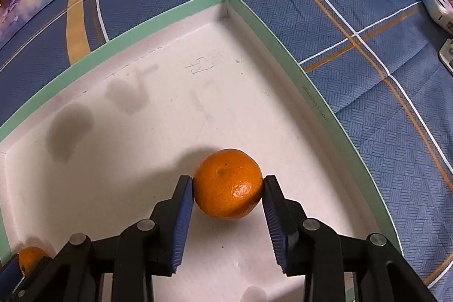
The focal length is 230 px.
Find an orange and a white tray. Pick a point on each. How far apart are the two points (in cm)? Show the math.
Orange: pixel (227, 180), depth ≈ 10.8 cm
White tray: pixel (200, 79), depth ≈ 16.8 cm
Offset across the image ≈ 6.3 cm
Depth offset = 16.8 - 10.8 = 6.0 cm
Straight-line distance = sqrt(offset across the image^2 + depth offset^2) = sqrt(6.3^2 + 6.0^2) = 8.7 cm
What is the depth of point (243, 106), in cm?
15.8
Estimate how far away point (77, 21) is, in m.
0.205
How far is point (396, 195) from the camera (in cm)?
12.7
